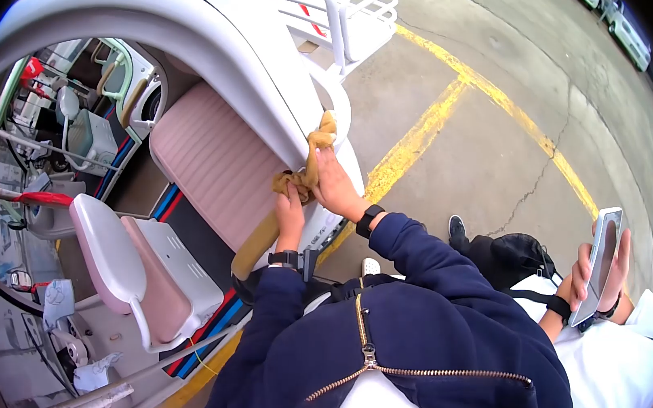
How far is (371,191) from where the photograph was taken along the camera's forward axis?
1.418m

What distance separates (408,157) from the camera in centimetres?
141.0

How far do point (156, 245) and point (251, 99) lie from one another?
114.2 cm

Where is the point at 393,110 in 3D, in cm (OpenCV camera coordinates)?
(43.1, -61.5, 149.9)

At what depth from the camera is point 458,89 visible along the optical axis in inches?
56.70

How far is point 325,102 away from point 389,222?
1.043ft

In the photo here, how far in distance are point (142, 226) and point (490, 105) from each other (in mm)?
2361

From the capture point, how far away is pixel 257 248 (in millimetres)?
575

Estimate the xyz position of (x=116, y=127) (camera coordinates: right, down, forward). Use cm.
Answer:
(-182.0, -75.4, 153.1)

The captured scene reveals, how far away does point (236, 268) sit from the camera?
592 millimetres

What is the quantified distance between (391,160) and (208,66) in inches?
53.11

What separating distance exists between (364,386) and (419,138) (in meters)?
1.472

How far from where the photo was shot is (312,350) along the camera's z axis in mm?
216

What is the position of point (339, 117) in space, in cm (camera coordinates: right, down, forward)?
(2.9, -19.1, 52.4)

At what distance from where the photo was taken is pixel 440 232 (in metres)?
1.349

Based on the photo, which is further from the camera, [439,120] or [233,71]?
[439,120]

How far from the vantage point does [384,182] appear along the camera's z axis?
4.626 ft

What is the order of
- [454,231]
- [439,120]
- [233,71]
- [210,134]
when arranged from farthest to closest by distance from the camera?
[439,120]
[454,231]
[210,134]
[233,71]

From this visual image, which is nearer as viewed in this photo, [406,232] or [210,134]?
[406,232]

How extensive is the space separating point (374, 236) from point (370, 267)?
886 mm

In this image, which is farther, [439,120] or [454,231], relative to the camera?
[439,120]

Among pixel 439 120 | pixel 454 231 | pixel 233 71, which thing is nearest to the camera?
pixel 233 71

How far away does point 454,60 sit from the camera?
4.910ft
